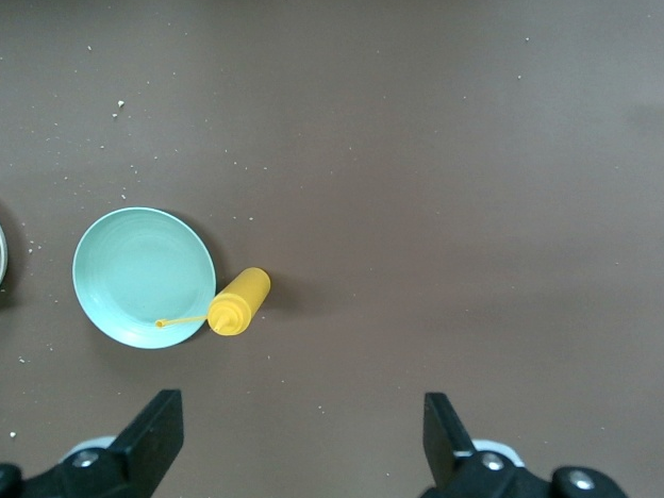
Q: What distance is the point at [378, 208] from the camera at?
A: 22.0 inches
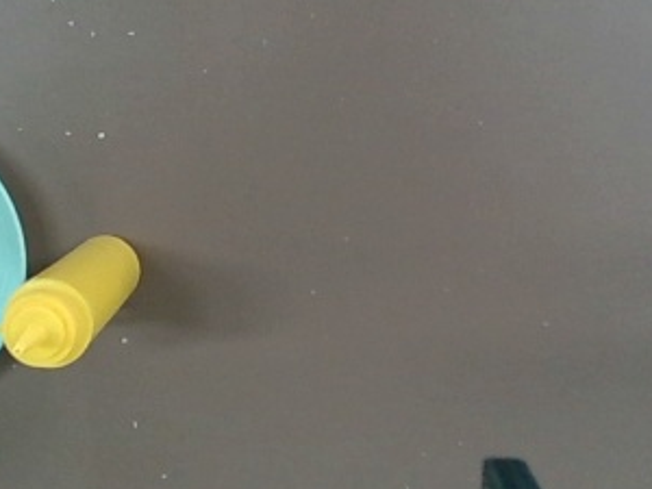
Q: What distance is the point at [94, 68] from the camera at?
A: 21.6 inches
